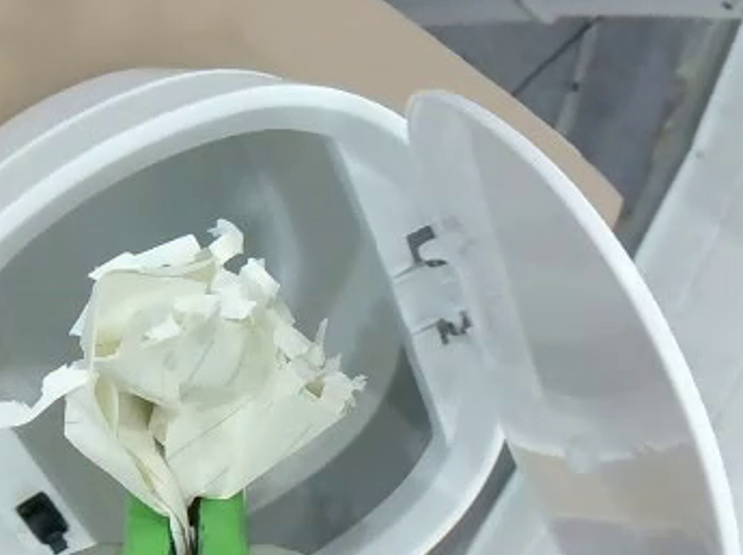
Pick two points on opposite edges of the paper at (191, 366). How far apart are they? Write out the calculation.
True span: about 4.1 cm
Endpoints: (90, 457), (278, 290)
Span in pixels = sqrt((278 - 90)^2 + (457 - 290)^2) = 251 px
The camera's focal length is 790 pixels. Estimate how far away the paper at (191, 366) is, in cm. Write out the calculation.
Depth = focal length * true span / span in pixels = 790 * 4.1 / 251 = 12.9 cm
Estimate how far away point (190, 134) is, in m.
0.145
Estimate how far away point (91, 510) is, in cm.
17.0
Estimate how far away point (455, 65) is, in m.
0.302
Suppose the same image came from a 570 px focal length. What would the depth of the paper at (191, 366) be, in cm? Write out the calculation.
Depth = focal length * true span / span in pixels = 570 * 4.1 / 251 = 9.3 cm
